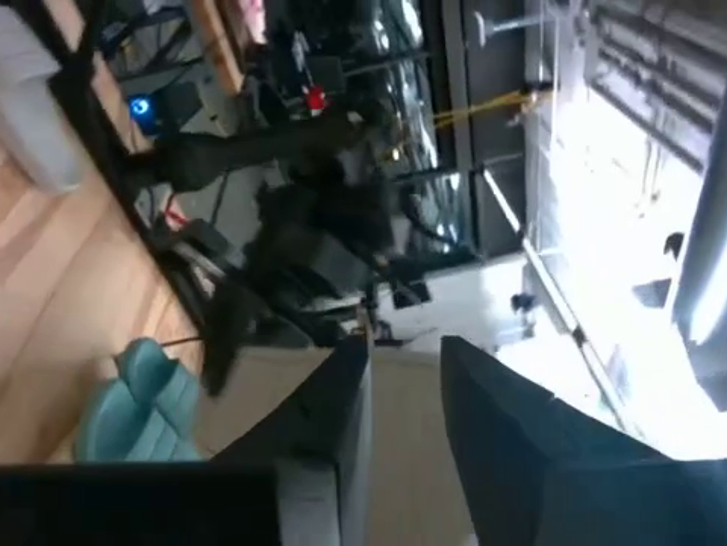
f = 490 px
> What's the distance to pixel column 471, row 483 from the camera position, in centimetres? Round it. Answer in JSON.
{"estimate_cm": 8}
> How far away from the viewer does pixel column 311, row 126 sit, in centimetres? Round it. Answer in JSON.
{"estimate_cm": 71}
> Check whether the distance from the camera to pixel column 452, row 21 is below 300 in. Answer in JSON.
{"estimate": true}
